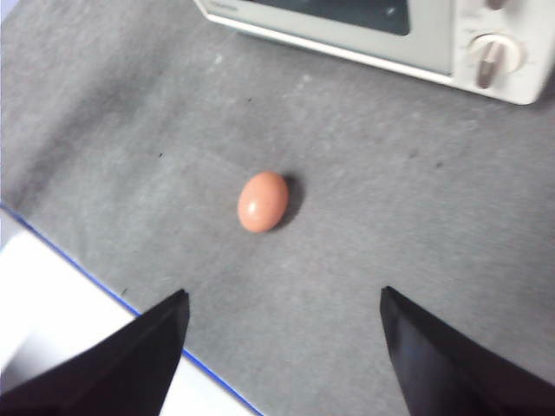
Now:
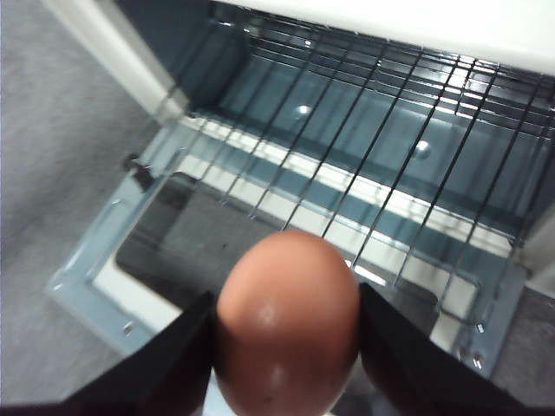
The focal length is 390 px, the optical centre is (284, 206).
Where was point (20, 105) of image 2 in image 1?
[96, 19]
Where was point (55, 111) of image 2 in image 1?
[123, 20]
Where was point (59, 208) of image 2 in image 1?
[130, 86]
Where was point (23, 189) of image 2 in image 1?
[103, 76]
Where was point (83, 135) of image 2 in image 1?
[146, 35]
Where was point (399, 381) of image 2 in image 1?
on the gripper
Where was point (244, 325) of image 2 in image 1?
moved
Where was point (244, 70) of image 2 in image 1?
out of view
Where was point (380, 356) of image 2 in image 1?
on the gripper
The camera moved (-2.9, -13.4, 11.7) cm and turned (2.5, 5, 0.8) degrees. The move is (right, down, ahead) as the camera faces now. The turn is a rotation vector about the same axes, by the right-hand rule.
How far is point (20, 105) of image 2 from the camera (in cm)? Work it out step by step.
Match in image 1: (96, 19)
Lens distortion: small
With the camera's turn undone = (96, 19) rotated by (-2.5, -5, -0.8) degrees = (54, 34)
Shift in y = 34 − 105 = -71 px
Pixels from centre = 34 − 206 = -172 px
Depth = (focal length × move down − pixels from centre × move ahead) / shift = (390 × (-13.4) − (-172) × 11.7) / (-71) = (-5226 − (-2012.4)) / (-71) = -3213.6 / (-71) = 45.3 cm
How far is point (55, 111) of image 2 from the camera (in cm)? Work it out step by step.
Match in image 1: (123, 20)
Lens distortion: small
With the camera's turn undone = (123, 20) rotated by (-2.5, -5, -0.8) degrees = (83, 36)
Shift in y = 36 − 111 = -75 px
Pixels from centre = 36 − 206 = -170 px
Depth = (focal length × move down − pixels from centre × move ahead) / shift = (390 × (-13.4) − (-170) × 11.7) / (-75) = (-5226 − (-1989)) / (-75) = -3237 / (-75) = 43.2 cm
